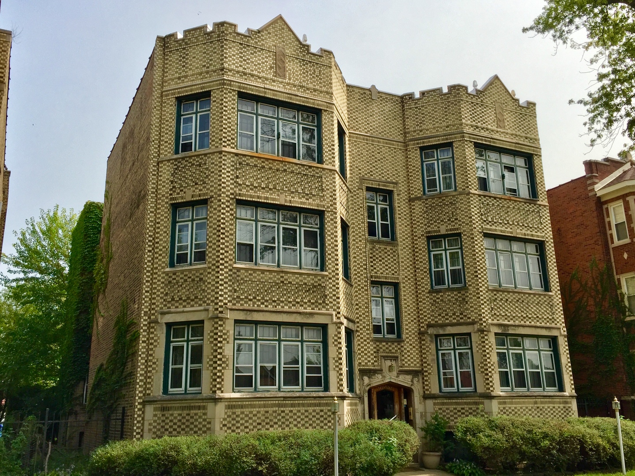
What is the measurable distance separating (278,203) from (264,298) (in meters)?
2.74

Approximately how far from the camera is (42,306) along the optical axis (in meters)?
35.3

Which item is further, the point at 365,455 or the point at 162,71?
the point at 162,71

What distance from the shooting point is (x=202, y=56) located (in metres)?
17.5

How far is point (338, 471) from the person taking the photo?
1252 cm

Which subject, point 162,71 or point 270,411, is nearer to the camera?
point 270,411

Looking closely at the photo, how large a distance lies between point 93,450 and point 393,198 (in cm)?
1224

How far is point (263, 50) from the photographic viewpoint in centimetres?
1789

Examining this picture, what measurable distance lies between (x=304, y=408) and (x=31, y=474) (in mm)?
7120

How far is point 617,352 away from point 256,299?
1441 centimetres

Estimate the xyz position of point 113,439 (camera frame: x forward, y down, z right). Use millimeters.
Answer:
(16328, 5530, -5603)

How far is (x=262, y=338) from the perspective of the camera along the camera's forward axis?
15531mm

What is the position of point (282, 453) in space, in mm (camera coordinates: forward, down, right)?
(12945, 4692, -764)

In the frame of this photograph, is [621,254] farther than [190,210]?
Yes

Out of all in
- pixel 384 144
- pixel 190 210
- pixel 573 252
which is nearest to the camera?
pixel 190 210

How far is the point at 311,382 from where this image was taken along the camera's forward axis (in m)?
15.7

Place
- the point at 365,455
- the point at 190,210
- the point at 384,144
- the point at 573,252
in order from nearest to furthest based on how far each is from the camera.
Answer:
the point at 365,455 < the point at 190,210 < the point at 384,144 < the point at 573,252

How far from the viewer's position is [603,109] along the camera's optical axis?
624 inches

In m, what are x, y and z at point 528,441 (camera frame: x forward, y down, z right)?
(15.80, 5.42, 5.62)

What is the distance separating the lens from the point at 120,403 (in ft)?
53.1

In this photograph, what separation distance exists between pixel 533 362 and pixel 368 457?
8.00 meters

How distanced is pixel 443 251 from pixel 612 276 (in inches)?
324

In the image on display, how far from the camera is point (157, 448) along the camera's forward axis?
500 inches
